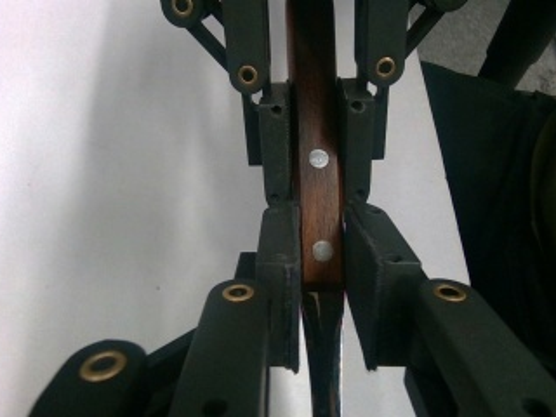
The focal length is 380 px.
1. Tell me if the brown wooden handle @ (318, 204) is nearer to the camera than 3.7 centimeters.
nope
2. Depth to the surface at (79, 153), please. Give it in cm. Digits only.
17.2
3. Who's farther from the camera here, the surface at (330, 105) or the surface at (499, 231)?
surface at (499, 231)
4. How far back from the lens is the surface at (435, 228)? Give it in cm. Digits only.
16.6
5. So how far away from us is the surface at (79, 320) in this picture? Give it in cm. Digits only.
14.7
